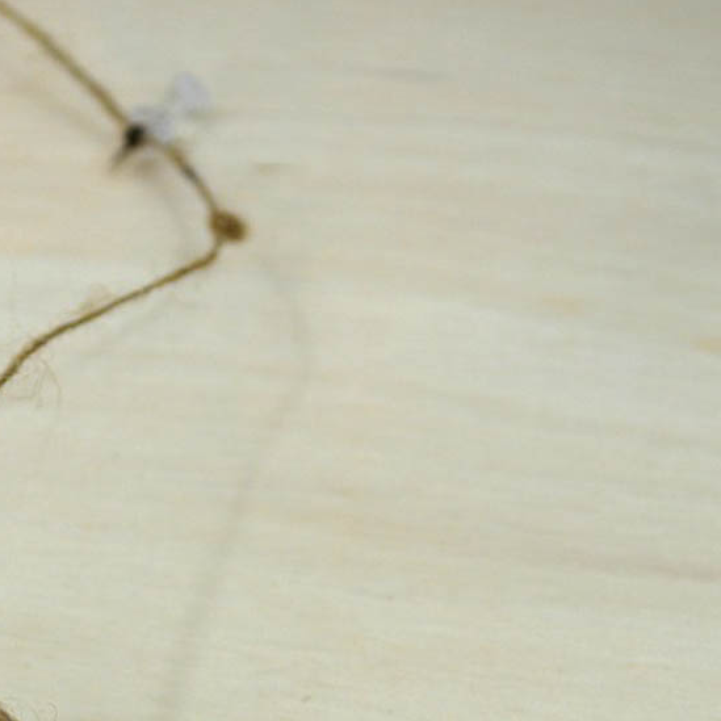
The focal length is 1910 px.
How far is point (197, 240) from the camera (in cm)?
31.2
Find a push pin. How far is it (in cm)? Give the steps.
Position in the image: (164, 114)
Endpoints: (113, 162), (204, 84)
Span in pixels = √((204 − 113)² + (162 − 84)²) = 120 px
Real span ≈ 2.0 cm
Distance = focal length × real span / span in pixels = 1910 × 2.0 / 120 = 31.8 cm
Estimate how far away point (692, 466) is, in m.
0.282
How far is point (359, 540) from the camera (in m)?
0.278
